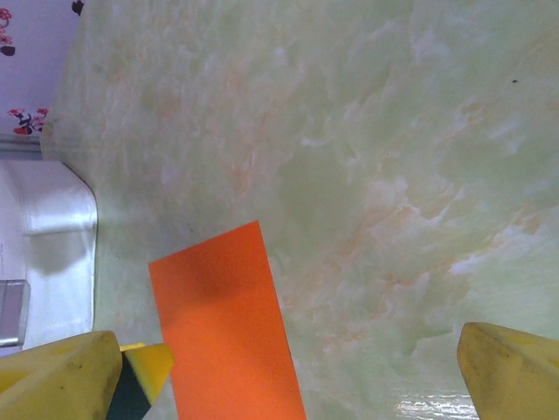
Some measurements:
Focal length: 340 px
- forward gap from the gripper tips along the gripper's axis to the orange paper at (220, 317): 15.5 cm
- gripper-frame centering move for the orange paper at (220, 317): 5.4 cm to the left, 13.1 cm down
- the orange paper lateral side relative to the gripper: Left
